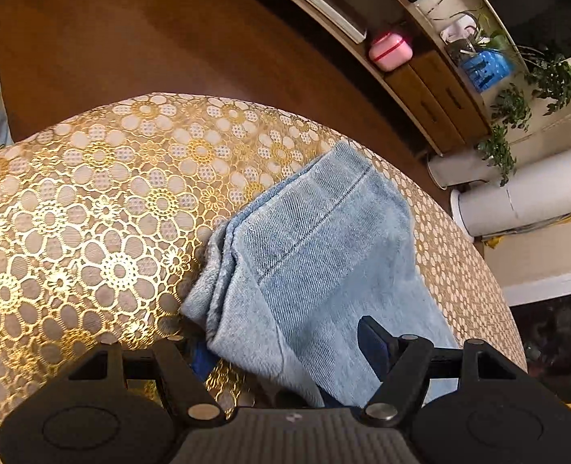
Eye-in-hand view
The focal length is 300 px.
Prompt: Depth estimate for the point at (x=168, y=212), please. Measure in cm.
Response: 15.8

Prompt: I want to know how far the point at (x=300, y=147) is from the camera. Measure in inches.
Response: 9.3

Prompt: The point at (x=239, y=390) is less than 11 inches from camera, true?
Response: yep

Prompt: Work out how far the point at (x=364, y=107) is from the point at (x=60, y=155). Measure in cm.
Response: 136.8

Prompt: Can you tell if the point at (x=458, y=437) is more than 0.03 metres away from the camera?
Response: yep

